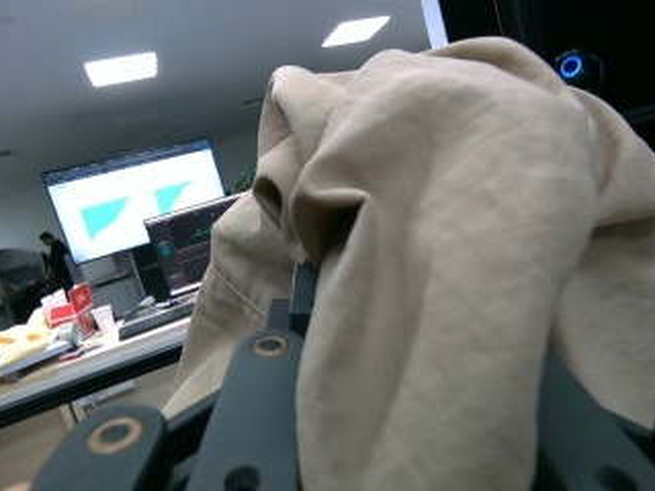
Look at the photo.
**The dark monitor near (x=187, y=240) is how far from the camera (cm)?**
Close to 256.9 cm.

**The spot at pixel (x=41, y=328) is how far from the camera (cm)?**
Close to 215.9 cm.

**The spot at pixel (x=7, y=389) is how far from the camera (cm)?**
Close to 170.8 cm.

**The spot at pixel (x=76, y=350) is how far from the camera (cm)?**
Close to 201.2 cm.

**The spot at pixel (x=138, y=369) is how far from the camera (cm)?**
Close to 128.7 cm.

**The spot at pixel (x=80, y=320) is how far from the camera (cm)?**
Close to 233.8 cm.

